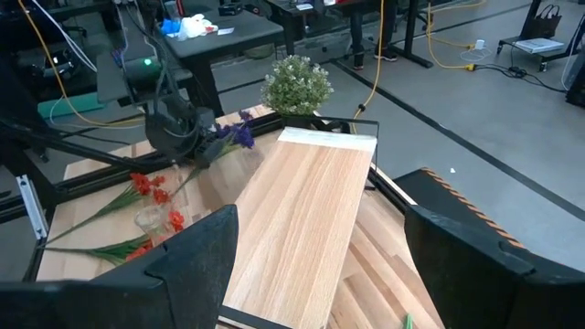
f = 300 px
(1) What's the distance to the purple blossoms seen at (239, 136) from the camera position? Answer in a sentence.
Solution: From where the picture was taken, the purple blossoms seen at (239, 136) are about 72.1 centimetres away.
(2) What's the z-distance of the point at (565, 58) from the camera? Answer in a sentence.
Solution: In this image, the depth of the point at (565, 58) is roughly 282.3 centimetres.
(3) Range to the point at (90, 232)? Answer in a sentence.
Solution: The scene depth at the point at (90, 232) is 66.3 centimetres.
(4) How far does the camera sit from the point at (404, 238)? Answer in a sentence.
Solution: The scene depth at the point at (404, 238) is 56.2 centimetres.
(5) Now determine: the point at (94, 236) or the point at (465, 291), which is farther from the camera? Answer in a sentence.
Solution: Checking the point at (94, 236) against the point at (465, 291), the farther from the camera turns out to be the point at (94, 236).
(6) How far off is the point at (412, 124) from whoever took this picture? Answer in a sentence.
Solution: From the lens, the point at (412, 124) is about 229.3 centimetres away.
